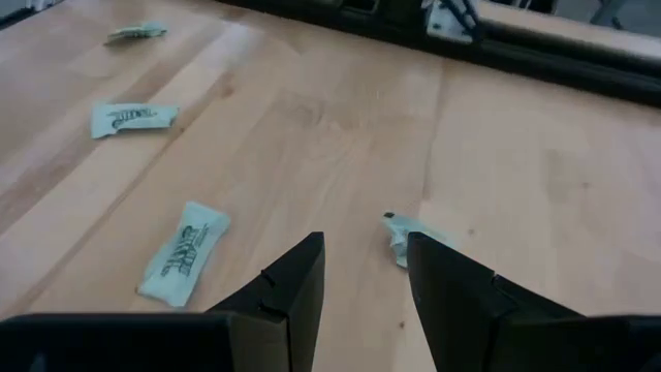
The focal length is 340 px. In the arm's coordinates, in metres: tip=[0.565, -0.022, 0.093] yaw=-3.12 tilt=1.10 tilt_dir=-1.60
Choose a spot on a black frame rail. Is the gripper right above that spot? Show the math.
Black frame rail: pixel (611, 72)
Where the gripper would land: (337, 337)
Gap right in the image: about 0.288 m
Gap up in the image: about 0.265 m
Image right, in the arm's axes = (cos(yaw), sin(yaw)) = (cos(-3.12), sin(-3.12)) = (-1.000, -0.022)
Image up, in the arm's axes = (-sin(yaw), cos(yaw)) = (0.022, -1.000)
Move = gap right * image right + gap up * image up = 0.288 * (-1.000, -0.022) + 0.265 * (0.022, -1.000) = (-0.282, -0.271) m
Target = tip + move = (0.565, -0.022) + (-0.282, -0.271) = (0.283, -0.293) m
Distance to move = sqrt((-0.282)^2 + (-0.271)^2) = 0.391 m
Lined up (within 0.02 m)? 0.391 >= 0.02, so no
